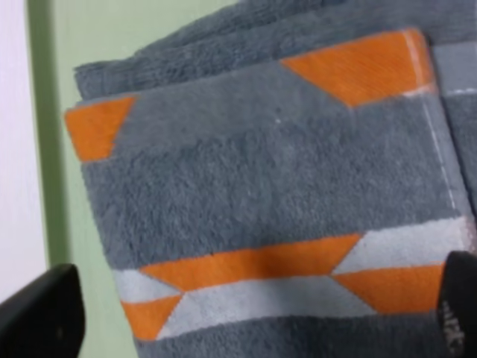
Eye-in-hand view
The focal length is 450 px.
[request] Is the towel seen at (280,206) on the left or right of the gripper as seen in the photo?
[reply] Right, no doubt.
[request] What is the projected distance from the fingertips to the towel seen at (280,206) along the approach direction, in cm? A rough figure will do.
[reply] Roughly 6 cm.
